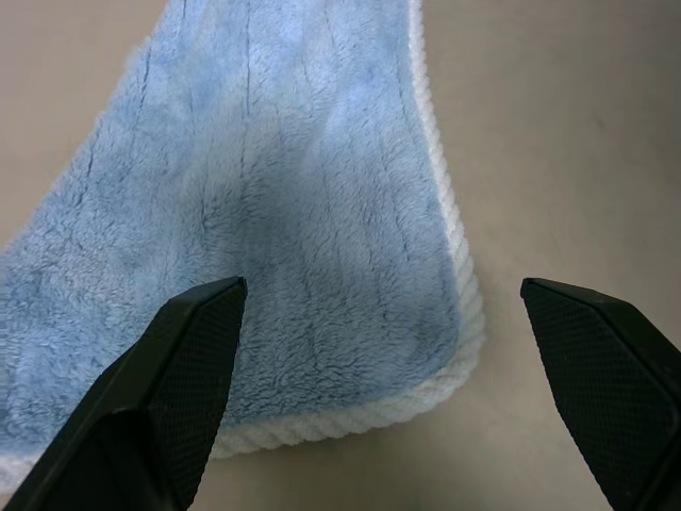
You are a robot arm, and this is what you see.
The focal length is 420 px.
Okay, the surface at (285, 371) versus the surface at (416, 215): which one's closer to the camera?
surface at (285, 371)
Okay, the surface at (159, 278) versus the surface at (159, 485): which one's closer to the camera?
surface at (159, 485)
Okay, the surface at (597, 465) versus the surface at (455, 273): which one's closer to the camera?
surface at (597, 465)
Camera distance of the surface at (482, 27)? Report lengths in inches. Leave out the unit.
7.4
